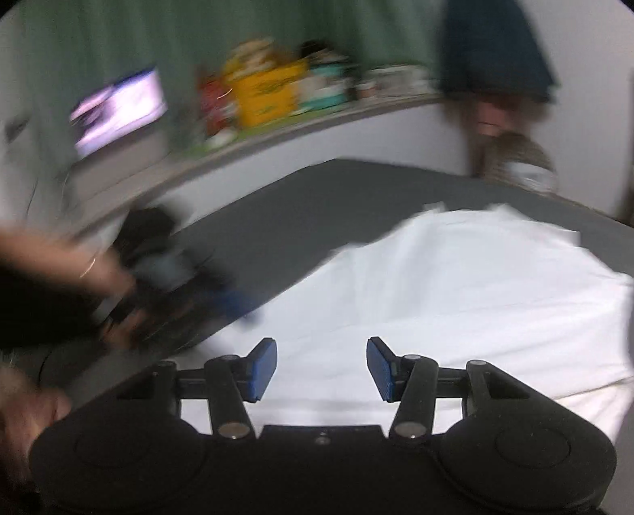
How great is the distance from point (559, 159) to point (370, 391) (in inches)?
65.86

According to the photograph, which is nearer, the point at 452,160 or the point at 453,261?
the point at 453,261

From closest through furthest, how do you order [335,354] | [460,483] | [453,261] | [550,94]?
[460,483], [335,354], [453,261], [550,94]

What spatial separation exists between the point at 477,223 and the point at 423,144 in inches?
39.09

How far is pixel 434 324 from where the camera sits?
291 millimetres

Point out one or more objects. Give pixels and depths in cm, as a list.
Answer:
- white garment (459, 288): 32.6 cm
- shelf (277, 127): 80.9 cm
- lit screen (119, 108): 66.1 cm

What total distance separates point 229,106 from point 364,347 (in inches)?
49.31

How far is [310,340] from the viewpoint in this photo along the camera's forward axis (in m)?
0.31

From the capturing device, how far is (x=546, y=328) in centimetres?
24.4

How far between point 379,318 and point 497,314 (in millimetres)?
132

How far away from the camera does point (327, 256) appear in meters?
0.44

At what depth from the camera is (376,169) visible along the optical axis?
738mm

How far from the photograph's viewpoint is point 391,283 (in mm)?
361

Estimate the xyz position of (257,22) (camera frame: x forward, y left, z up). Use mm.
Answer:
(1225, 320, 1254)

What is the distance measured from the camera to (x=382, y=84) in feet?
4.11

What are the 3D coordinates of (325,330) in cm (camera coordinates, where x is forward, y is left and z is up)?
(31.9, -0.9, -7.9)

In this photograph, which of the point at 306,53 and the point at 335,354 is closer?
the point at 335,354

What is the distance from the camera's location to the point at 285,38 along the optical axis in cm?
132.8
